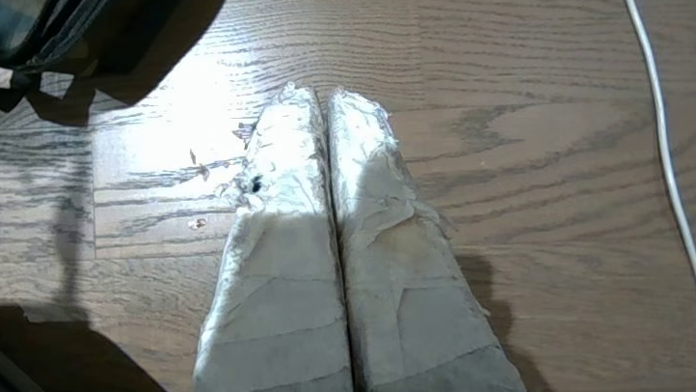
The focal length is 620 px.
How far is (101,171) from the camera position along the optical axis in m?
0.582

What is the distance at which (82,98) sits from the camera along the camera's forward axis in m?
0.579

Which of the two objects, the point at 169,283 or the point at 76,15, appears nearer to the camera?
the point at 76,15

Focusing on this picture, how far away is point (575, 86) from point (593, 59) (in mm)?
31

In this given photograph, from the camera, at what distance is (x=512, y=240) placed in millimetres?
619

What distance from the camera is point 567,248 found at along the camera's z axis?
625 millimetres

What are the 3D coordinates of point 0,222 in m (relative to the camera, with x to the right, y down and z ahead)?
(-0.340, 0.027, 0.574)

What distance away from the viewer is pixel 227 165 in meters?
0.592

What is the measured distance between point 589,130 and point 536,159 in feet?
0.189

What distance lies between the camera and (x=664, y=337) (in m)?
0.641

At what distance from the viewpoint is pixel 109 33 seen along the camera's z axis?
489mm

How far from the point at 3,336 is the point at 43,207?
0.428 feet

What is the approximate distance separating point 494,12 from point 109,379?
0.512 meters

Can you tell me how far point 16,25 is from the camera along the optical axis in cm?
42.2

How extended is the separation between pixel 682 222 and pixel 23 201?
24.83 inches

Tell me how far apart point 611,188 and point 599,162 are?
0.027 metres

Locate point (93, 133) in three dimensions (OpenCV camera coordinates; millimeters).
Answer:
(-249, -60, 580)

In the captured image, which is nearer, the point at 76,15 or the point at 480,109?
the point at 76,15

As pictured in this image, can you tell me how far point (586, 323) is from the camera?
0.631 metres

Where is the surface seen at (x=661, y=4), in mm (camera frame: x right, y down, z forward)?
(298, -184, 623)
